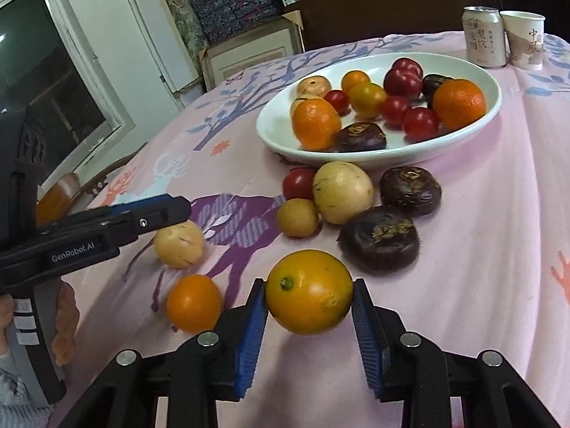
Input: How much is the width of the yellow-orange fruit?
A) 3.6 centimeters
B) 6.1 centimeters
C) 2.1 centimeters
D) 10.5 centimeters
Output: A) 3.6 centimeters
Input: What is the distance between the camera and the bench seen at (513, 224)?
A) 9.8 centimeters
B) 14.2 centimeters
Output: B) 14.2 centimeters
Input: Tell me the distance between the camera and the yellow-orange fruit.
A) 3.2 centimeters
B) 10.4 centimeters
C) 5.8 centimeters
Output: B) 10.4 centimeters
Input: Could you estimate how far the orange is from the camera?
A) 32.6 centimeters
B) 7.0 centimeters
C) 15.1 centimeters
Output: C) 15.1 centimeters
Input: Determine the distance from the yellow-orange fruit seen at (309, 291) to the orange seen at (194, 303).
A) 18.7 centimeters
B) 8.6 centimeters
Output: B) 8.6 centimeters
